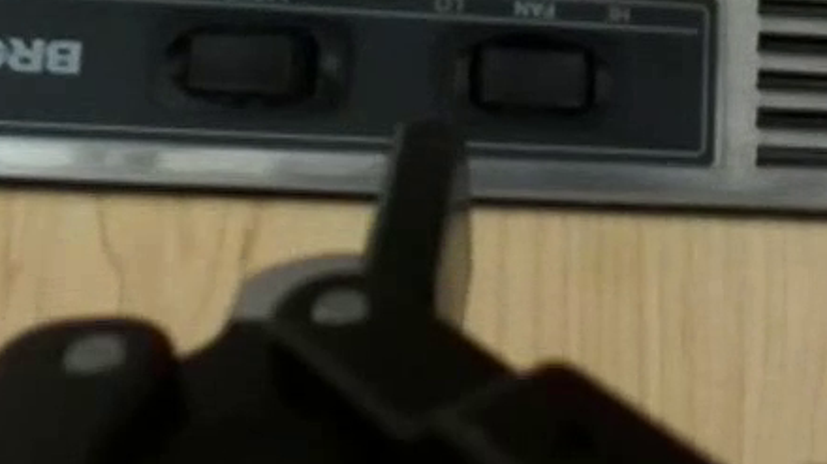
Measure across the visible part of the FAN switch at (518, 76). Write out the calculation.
Actual span ≈ 2.0 cm
Edges: (472, 76), (594, 76)
Span in pixels = 594 - 472 = 122 px
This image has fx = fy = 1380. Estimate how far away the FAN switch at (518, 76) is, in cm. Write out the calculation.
Depth = focal length * actual span / span in pixels = 1380 * 2.0 / 122 = 22.6 cm
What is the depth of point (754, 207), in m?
0.236
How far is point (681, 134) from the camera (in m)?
0.236
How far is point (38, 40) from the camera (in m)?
0.223
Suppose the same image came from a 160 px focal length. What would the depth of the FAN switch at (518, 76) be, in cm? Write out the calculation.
Depth = focal length * actual span / span in pixels = 160 * 2.0 / 122 = 2.6 cm
